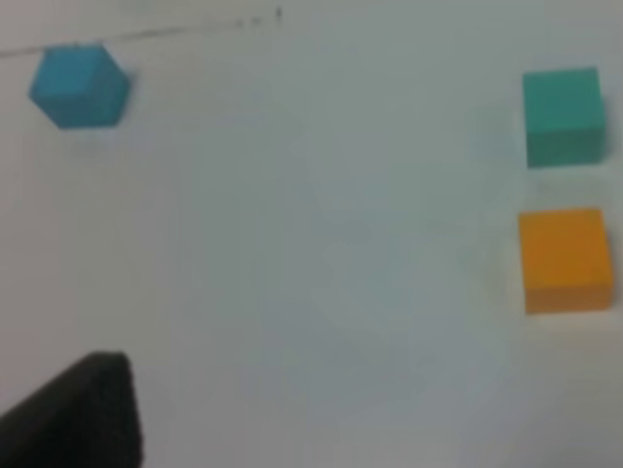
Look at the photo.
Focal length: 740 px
Q1. With zero at the image's left edge, would a horizontal ruler reading at the orange cube at 565,251 exceed one at the blue block at 79,90?
A1. Yes.

Q2. Is less or more of the blue block at 79,90 found on the photo's right half than on its left half?
A2. Less.

Q3. Which way, left or right, should the teal cube at 565,117 be pushed, as seen from the camera, to bring it to the middle of the picture?
A3. Left.

